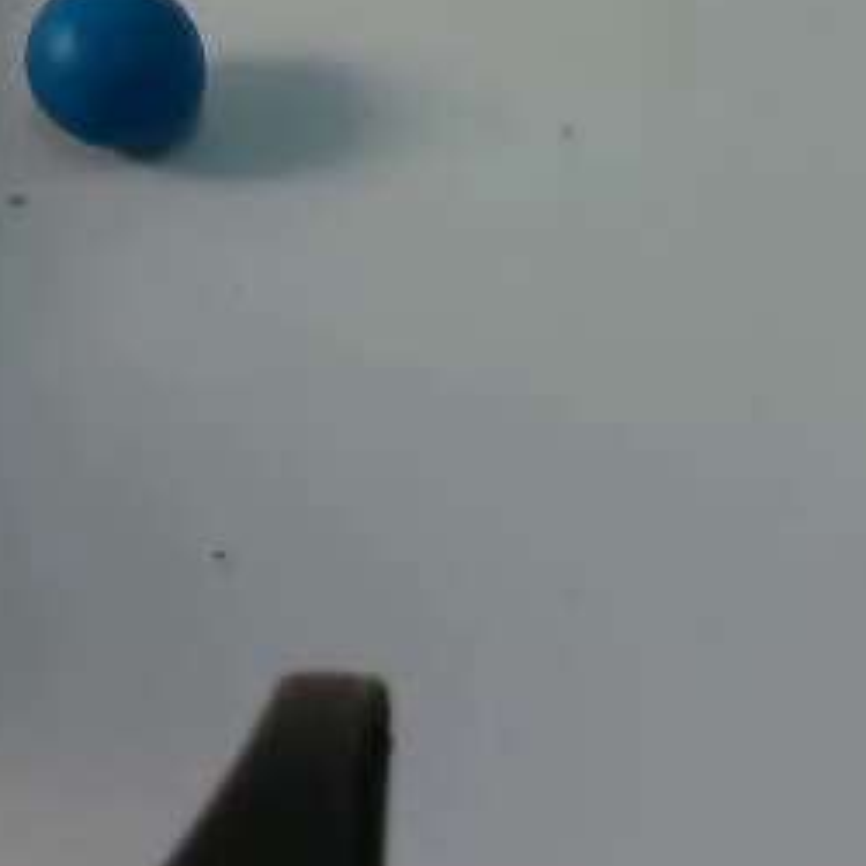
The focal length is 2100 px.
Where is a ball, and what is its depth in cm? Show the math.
Location: (116, 57)
Edge pixels: (25, 67), (206, 67)
Size in the image = 206 - 25 = 181 px
Physical size ≈ 4.2 cm
Distance from the camera = focal length · physical size / size in the image = 2100 · 4.2 / 181 = 48.7 cm
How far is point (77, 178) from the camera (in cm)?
51.9
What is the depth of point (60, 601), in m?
0.439
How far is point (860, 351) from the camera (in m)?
0.468
